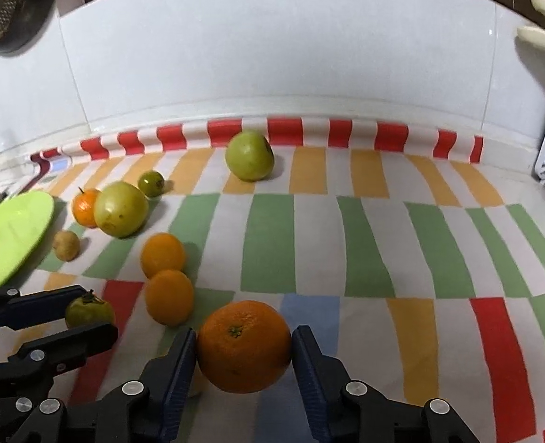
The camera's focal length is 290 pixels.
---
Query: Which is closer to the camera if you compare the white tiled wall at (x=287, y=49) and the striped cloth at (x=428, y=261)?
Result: the striped cloth
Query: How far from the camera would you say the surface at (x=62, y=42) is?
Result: 280 mm
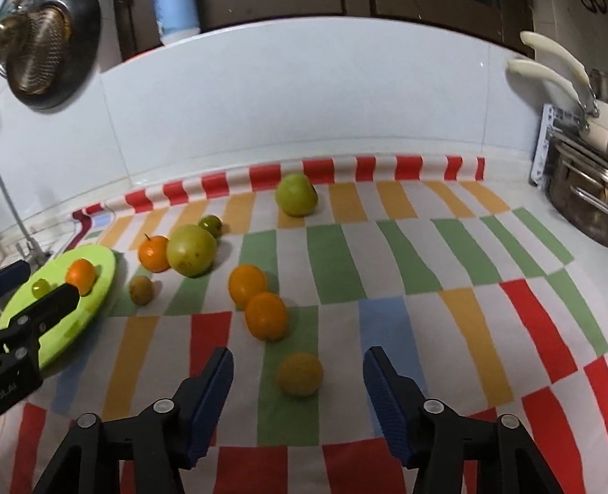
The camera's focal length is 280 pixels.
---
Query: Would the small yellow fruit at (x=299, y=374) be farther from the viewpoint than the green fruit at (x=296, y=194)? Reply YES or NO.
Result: NO
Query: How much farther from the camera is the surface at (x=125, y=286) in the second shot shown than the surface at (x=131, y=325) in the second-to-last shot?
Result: 88 mm
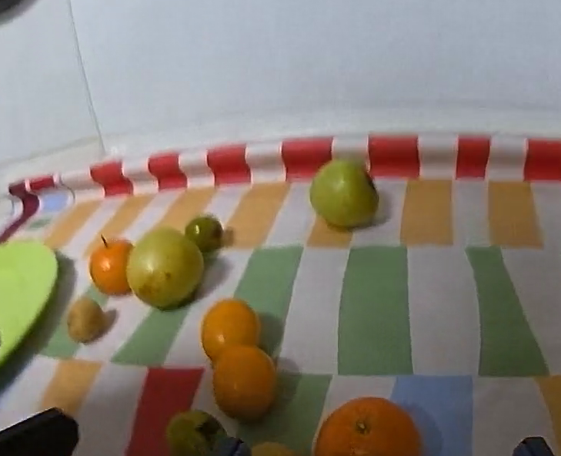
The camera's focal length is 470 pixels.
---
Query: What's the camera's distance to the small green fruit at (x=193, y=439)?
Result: 181 mm
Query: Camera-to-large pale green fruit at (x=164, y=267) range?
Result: 280 mm
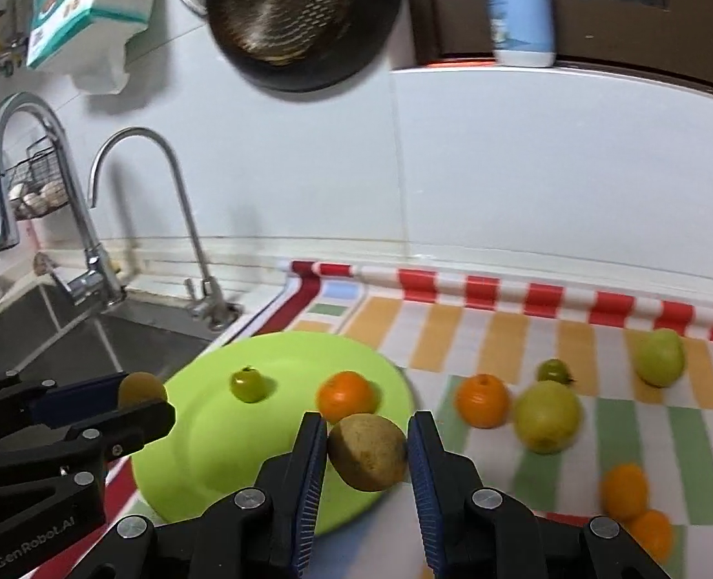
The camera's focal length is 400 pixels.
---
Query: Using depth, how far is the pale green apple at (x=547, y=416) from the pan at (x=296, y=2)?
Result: 400 mm
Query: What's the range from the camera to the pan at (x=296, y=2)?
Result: 299 mm
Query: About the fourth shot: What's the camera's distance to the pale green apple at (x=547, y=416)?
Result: 224 mm
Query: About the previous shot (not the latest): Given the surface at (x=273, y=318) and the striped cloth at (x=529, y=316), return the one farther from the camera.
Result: the surface at (x=273, y=318)
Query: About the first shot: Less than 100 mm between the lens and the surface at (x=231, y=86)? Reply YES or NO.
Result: NO
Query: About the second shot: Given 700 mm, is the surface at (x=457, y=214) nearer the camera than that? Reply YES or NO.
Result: YES
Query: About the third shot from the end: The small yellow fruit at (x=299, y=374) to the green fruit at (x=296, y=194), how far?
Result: 206 mm
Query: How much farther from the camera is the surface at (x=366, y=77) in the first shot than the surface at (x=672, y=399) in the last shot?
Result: 67 mm
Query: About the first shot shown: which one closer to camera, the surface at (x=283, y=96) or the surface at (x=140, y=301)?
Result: the surface at (x=140, y=301)
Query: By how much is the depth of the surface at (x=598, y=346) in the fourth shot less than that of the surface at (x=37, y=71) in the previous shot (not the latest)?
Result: 128 mm
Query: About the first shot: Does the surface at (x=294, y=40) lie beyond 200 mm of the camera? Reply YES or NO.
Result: YES
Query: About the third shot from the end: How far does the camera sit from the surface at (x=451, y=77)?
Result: 321 mm
